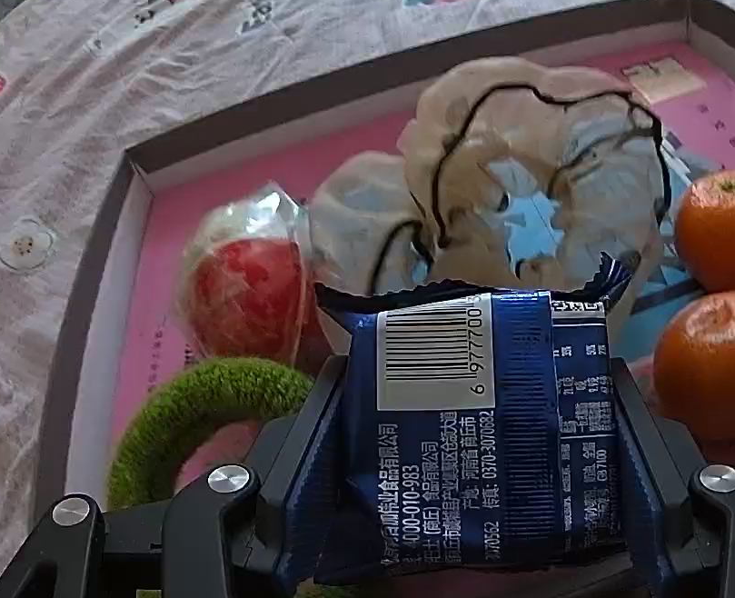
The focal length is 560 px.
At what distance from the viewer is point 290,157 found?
10.09 inches

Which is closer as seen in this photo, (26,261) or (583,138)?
(583,138)

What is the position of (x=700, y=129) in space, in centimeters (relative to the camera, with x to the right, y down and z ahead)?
(13.6, -6.8, 19.4)

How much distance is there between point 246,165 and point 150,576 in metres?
0.22

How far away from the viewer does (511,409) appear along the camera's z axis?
0.320 feet

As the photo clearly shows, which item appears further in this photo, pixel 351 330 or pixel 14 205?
pixel 14 205

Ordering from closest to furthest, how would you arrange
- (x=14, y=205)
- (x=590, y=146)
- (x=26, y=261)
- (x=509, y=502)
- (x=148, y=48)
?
1. (x=509, y=502)
2. (x=590, y=146)
3. (x=26, y=261)
4. (x=14, y=205)
5. (x=148, y=48)

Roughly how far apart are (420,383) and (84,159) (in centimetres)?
29.3

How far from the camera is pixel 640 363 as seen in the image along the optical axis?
5.68 inches

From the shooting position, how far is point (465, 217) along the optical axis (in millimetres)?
137

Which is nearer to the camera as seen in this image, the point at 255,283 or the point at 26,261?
the point at 255,283

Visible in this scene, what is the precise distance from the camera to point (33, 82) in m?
0.42

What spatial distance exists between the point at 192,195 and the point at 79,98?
197mm

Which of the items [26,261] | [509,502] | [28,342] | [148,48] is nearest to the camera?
[509,502]

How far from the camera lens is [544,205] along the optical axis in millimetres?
136

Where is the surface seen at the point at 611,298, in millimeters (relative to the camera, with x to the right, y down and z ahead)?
(50, 1, 109)

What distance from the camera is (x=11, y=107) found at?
40.2cm

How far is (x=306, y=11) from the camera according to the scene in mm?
365

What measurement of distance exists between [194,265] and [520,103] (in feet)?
0.33

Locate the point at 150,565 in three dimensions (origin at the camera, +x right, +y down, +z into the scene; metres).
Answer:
(-0.035, 0.041, 0.075)

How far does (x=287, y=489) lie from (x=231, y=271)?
0.253ft

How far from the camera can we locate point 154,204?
0.27 metres

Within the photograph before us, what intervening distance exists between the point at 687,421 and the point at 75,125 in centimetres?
38.6
